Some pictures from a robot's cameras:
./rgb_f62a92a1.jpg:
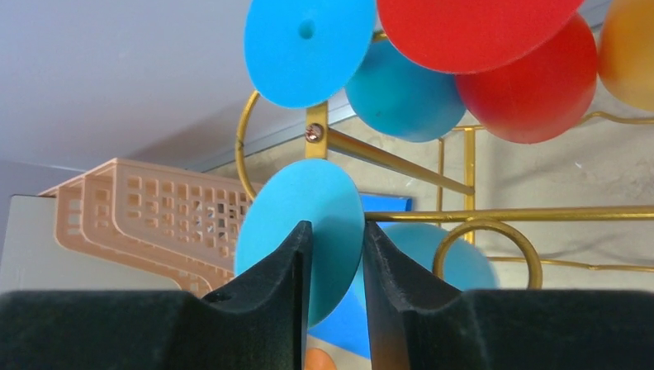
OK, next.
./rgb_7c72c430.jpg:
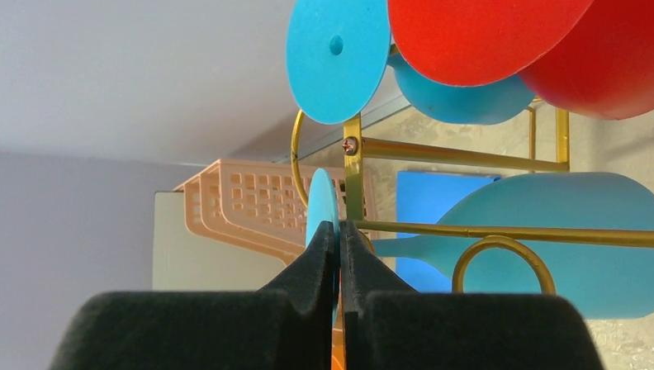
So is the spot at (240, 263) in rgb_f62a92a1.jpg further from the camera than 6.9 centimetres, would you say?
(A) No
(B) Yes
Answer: B
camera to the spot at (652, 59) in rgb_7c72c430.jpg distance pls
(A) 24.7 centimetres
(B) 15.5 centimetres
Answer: B
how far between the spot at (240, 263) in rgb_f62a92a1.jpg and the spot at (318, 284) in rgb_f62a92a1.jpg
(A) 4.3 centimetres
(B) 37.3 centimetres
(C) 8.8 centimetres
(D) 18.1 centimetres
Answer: A
